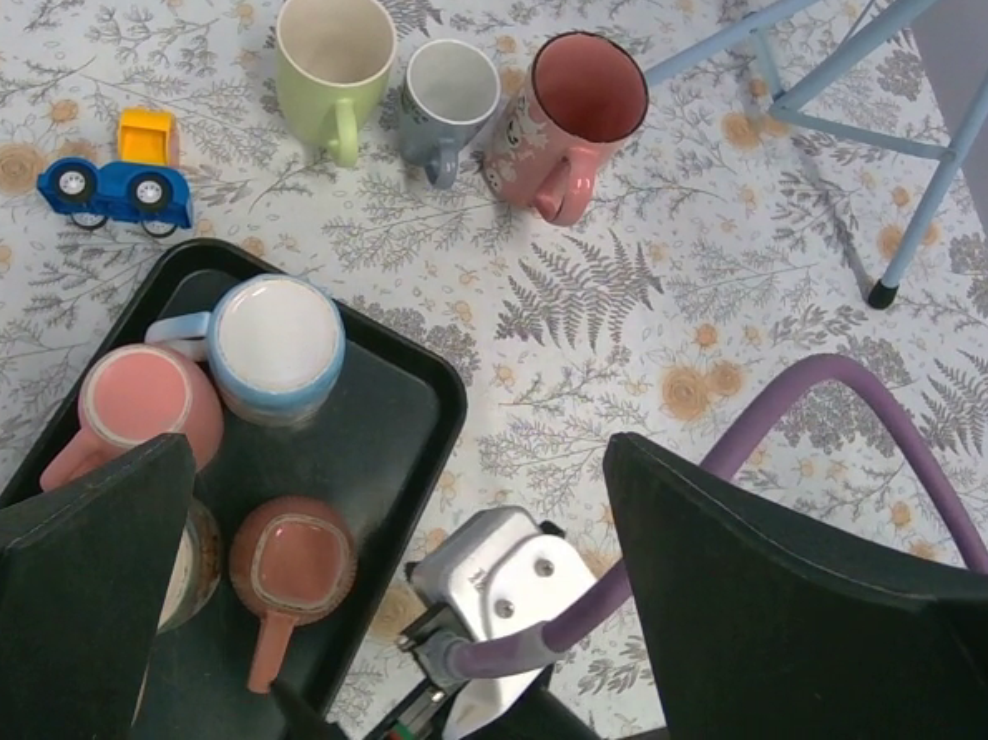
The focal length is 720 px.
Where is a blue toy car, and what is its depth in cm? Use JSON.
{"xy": [123, 191], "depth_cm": 46.4}
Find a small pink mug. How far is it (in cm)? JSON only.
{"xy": [588, 92], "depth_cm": 52.5}
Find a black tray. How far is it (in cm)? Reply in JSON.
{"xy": [364, 458], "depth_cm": 50.9}
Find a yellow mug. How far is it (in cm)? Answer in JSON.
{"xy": [334, 30], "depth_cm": 50.7}
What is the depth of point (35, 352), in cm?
48.0
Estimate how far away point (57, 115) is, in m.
0.53
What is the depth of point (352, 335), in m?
0.52
